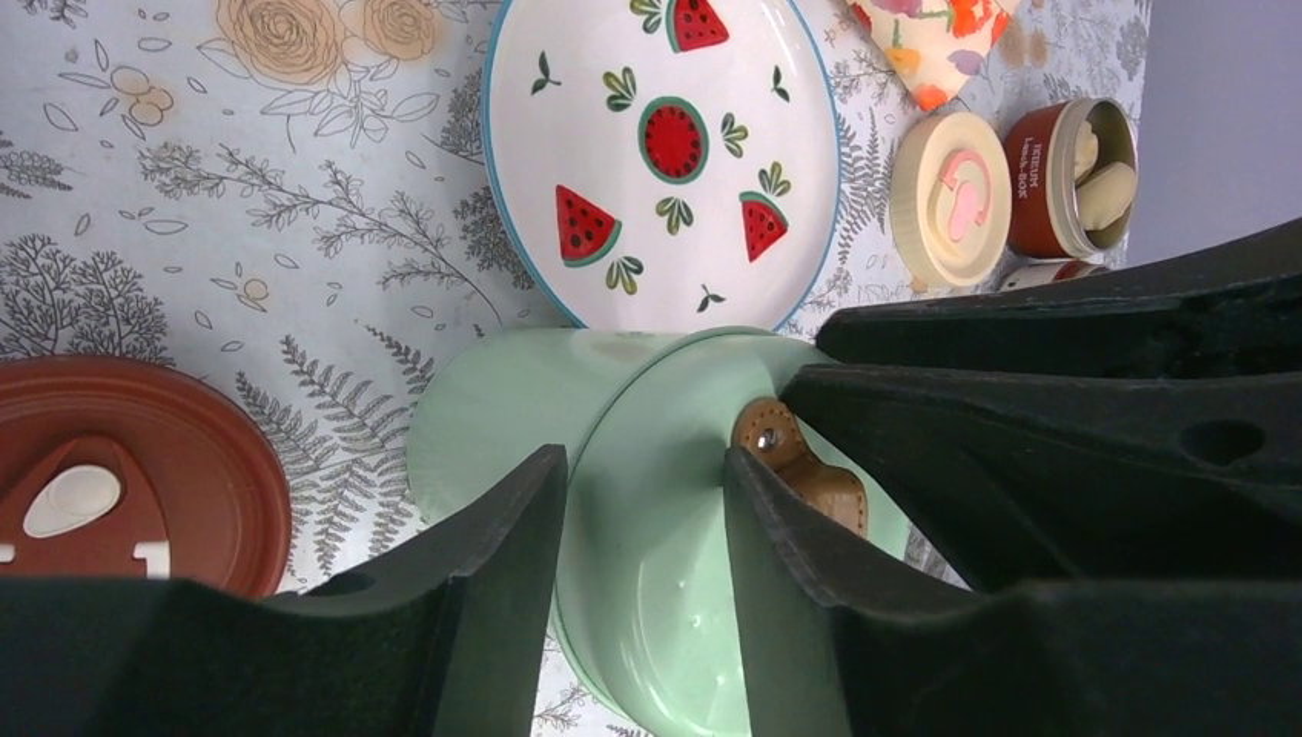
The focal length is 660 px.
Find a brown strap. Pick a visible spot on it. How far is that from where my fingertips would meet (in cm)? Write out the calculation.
Where the fingertips would meet: pixel (644, 459), depth ≈ 14.9 cm
Brown strap: pixel (799, 469), depth ≈ 15.2 cm
Ahead = object depth - fingertip depth = 15.2 - 14.9 = 0.3 cm
Right of the fingertips ≈ 3.6 cm
Down from the fingertips ≈ 0.3 cm
Straight-line distance = √(ahead² + right² + down²) = √(0.3² + 3.6² + 0.3²) = 3.6 cm
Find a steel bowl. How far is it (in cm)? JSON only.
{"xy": [1075, 177], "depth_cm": 48.2}
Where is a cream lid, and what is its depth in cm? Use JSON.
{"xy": [952, 200], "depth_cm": 43.5}
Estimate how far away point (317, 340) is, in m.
0.24
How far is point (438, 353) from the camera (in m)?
0.27
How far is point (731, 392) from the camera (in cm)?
14.9
